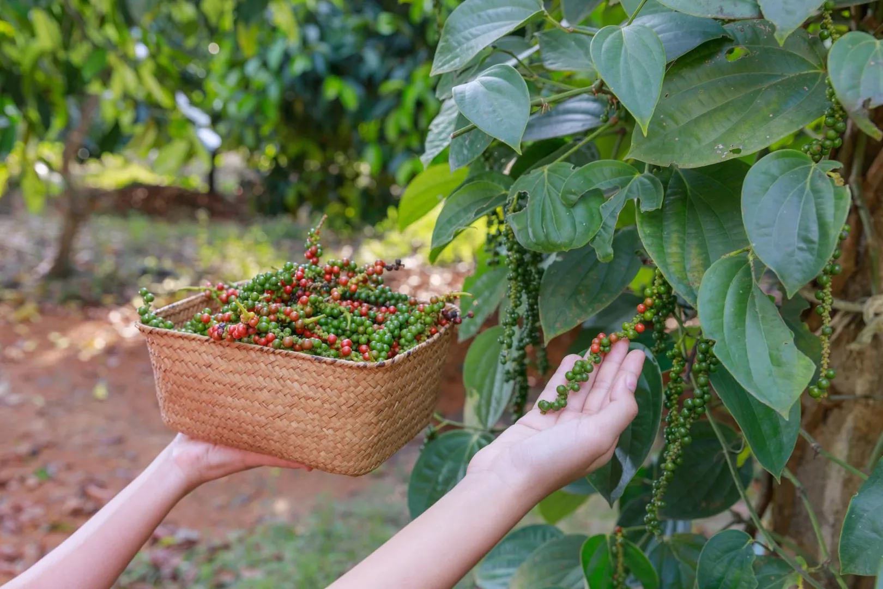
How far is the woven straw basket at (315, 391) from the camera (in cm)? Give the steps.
Edge pixels: (155, 391), (439, 395)
True size ≈ 27.3 cm
Apparent size = sqrt((439 - 155)^2 + (395 - 391)^2) = 284 px
Focal length ≈ 750 px
Depth = focal length * true size / apparent size = 750 * 27.3 / 284 = 72.1 cm
